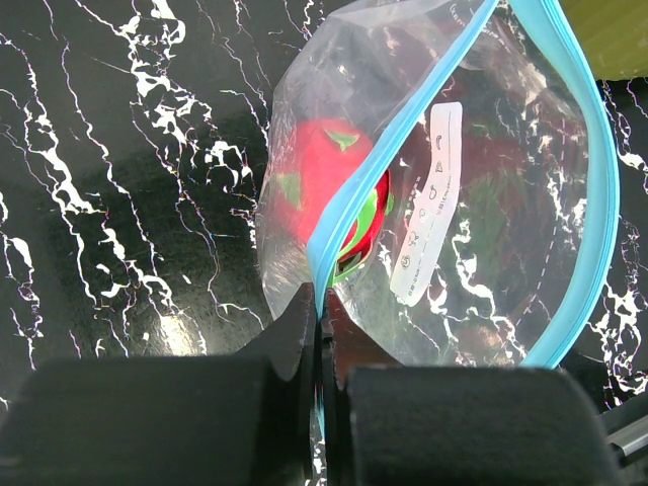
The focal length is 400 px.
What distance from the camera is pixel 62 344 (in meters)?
0.327

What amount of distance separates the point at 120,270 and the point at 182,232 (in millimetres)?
61

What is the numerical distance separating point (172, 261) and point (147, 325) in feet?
0.193

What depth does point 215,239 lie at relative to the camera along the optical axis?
0.348 m

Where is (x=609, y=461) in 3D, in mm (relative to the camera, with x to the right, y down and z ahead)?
(22, 17, 31)

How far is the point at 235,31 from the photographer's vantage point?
352 millimetres

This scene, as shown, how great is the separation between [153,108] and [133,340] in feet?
0.660

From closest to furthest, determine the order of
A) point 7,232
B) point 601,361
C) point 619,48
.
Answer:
point 7,232, point 619,48, point 601,361

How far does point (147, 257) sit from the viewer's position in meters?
0.339

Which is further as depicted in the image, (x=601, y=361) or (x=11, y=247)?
(x=601, y=361)

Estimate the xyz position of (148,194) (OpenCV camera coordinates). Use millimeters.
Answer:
(-153, -45, 339)

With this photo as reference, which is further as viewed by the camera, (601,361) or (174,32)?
(601,361)

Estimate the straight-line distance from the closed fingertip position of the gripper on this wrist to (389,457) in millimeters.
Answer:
114

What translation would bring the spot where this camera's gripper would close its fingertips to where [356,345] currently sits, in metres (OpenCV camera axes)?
(0.009, 0.004, -0.056)

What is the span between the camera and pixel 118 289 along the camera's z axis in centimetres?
33.5

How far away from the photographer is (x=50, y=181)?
327mm

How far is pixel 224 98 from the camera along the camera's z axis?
1.149 feet

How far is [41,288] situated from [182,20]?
0.260m

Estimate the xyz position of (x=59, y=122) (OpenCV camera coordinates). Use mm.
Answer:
(-224, -105, 329)

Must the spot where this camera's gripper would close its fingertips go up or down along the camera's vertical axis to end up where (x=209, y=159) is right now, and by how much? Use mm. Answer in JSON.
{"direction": "up", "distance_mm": 96}

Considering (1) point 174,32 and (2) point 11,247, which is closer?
(2) point 11,247

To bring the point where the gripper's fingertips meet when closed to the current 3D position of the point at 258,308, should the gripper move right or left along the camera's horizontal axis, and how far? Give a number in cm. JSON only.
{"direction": "left", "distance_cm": 5.8}

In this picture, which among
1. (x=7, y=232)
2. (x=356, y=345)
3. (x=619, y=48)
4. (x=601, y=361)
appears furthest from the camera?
(x=601, y=361)

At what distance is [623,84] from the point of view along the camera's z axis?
41.4 centimetres

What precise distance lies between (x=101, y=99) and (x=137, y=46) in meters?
0.056

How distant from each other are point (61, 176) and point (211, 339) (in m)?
0.187

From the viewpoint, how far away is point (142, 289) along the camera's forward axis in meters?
0.338
